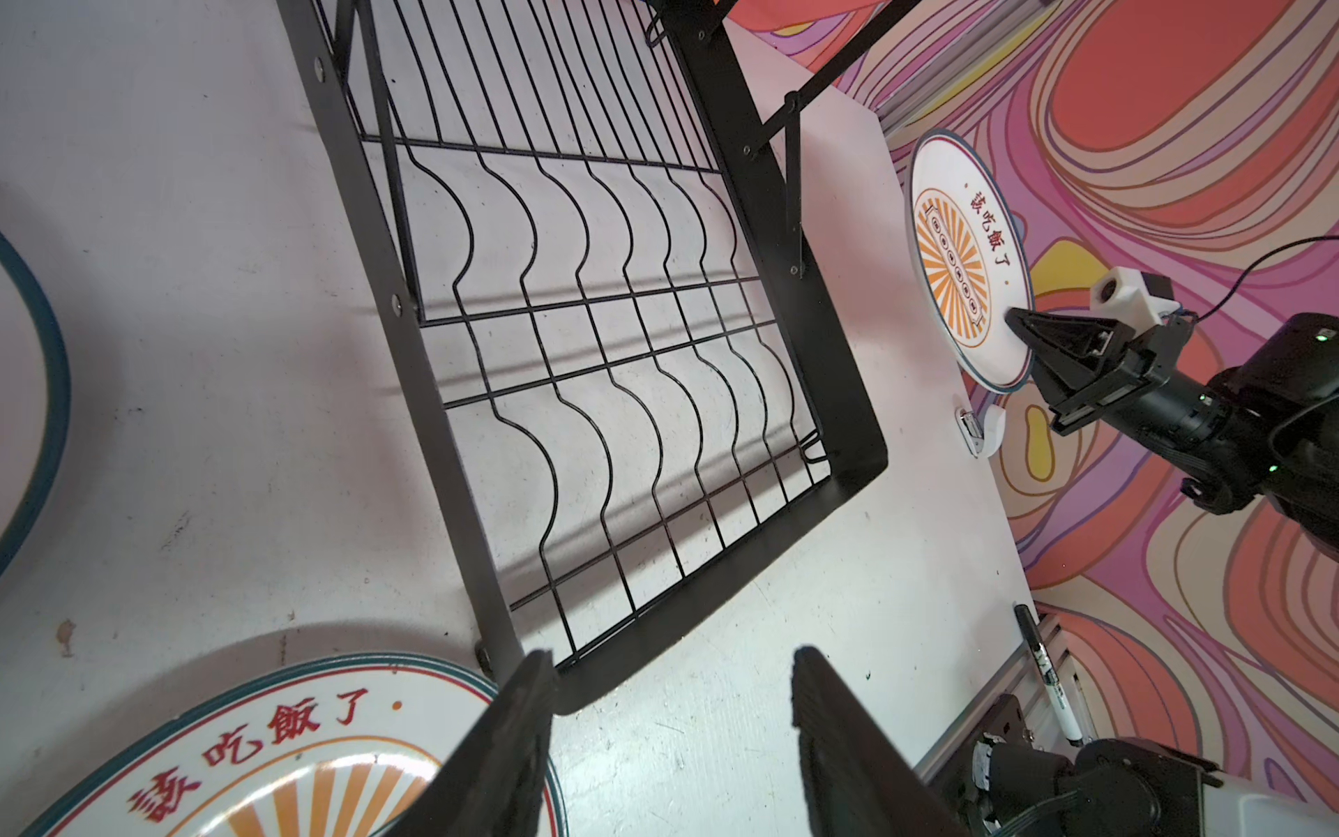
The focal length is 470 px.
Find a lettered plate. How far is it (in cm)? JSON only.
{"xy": [969, 259], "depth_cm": 39.1}
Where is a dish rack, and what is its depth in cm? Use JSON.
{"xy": [639, 402], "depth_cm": 27.8}
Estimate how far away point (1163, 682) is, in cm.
55.1
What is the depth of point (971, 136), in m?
0.68
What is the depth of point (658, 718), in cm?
25.8
